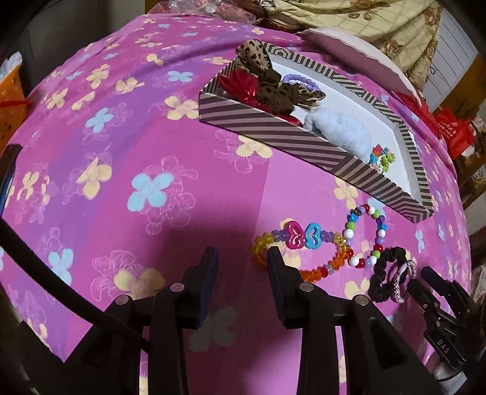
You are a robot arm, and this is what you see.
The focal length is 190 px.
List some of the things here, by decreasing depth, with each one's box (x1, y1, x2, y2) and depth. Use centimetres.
1. colorful star bead bracelet: [368, 144, 396, 173]; 22.3 cm
2. leopard print hair bow: [236, 39, 326, 114]; 17.4 cm
3. brown hair scrunchie: [255, 81, 299, 115]; 17.2 cm
4. red satin scrunchie: [218, 69, 302, 127]; 17.1 cm
5. light blue fluffy scrunchie: [303, 107, 373, 163]; 15.9 cm
6. striped cardboard box: [199, 43, 433, 223]; 15.7 cm
7. colorful star bead bracelet: [250, 220, 351, 282]; 14.4 cm
8. black hair scrunchie: [368, 246, 407, 303]; 13.1 cm

